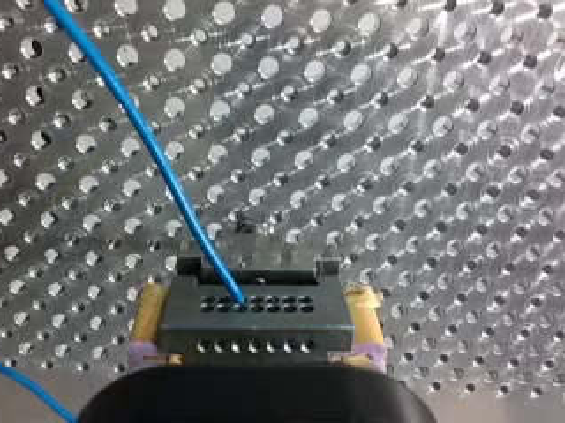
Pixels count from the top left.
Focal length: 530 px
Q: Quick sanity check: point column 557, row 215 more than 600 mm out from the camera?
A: No.
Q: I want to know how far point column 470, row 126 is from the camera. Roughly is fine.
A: 244 mm.
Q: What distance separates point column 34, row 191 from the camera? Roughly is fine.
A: 245 mm.
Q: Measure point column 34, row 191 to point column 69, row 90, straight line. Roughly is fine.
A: 53 mm.
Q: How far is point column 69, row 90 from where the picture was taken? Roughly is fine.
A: 227 mm.
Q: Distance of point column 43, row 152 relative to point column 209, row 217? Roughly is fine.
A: 81 mm.
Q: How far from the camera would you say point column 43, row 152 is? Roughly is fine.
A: 237 mm.
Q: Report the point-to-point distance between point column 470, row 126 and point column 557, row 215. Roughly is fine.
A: 67 mm.
